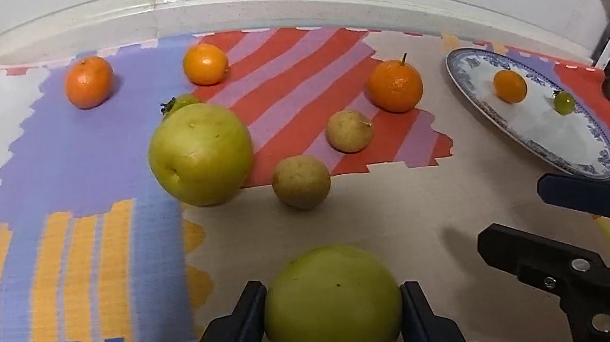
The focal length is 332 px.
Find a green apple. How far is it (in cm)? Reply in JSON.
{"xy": [333, 313], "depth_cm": 8.6}
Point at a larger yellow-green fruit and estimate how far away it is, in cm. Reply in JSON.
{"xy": [200, 155], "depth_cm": 12.8}
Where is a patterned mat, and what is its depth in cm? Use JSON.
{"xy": [67, 270], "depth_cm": 11.8}
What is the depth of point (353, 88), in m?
0.25
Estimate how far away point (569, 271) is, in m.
0.09
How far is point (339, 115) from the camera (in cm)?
18.4
